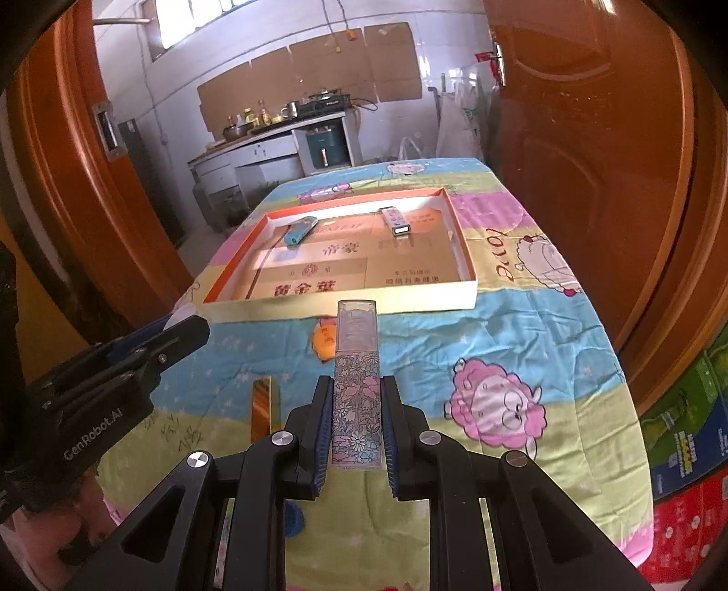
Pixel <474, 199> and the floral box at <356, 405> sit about 42 cm from each other.
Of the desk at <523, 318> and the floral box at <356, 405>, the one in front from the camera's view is the floral box.
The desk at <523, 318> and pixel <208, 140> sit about 272 cm from each other.
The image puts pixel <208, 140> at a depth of 190 cm.
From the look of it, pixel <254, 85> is 156 cm from the camera.
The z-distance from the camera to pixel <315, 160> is 167 cm.
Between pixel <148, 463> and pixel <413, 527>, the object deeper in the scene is pixel <148, 463>.
